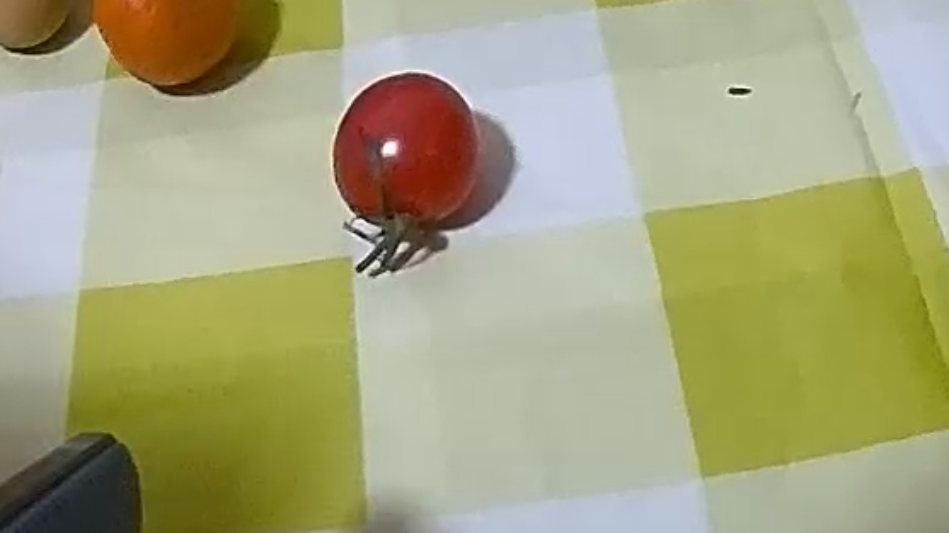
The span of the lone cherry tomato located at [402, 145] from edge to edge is 3 cm.
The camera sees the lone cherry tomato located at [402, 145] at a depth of 23 cm.
